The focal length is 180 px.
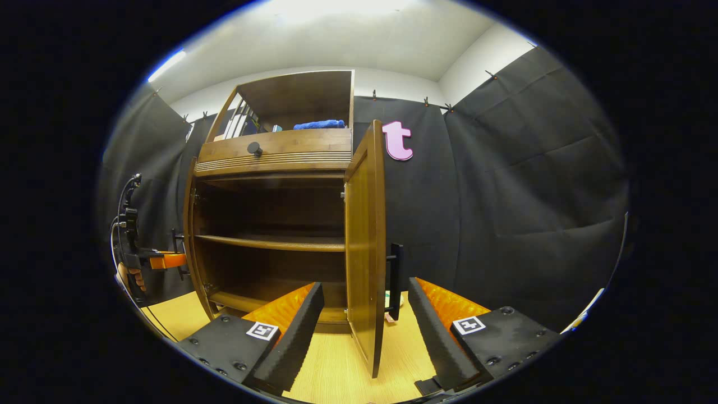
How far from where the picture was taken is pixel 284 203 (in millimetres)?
836

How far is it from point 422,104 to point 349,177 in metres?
1.209

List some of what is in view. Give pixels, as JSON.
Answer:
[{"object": "desk", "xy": [336, 376]}]

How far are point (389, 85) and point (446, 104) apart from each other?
1198mm

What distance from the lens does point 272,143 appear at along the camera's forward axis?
0.488m

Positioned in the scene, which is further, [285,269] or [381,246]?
[285,269]

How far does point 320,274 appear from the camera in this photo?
0.848 m

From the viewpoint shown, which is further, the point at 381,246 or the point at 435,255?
the point at 435,255

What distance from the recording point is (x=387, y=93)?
186.9 centimetres

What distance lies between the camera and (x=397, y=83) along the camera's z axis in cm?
190.5

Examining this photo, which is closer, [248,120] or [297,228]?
[248,120]

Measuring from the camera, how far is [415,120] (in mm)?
1108

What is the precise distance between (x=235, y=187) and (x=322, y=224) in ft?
1.476

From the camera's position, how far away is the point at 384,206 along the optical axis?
8.32 inches

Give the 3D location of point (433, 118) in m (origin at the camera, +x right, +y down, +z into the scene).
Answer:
(0.550, -0.749, 1.124)

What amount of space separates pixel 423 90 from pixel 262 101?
221.4cm

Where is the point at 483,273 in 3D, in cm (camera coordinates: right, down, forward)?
(66.6, 41.4, 74.7)

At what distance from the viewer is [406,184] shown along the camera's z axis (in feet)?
3.414
